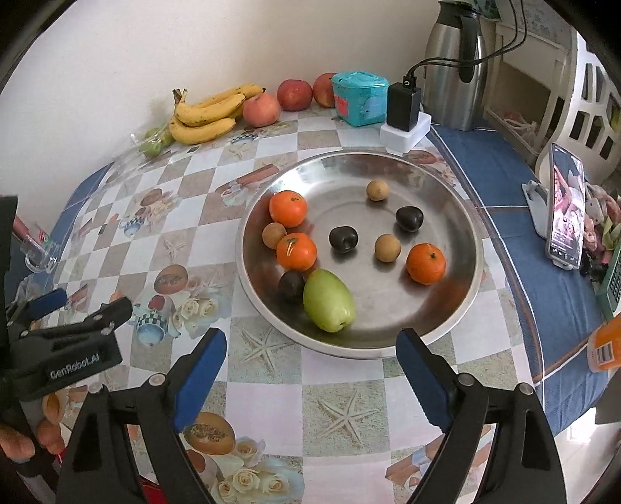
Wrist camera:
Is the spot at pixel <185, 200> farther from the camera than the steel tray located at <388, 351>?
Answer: yes
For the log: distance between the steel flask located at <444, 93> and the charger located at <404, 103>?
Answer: 16.8 cm
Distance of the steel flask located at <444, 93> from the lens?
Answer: 29.8 cm
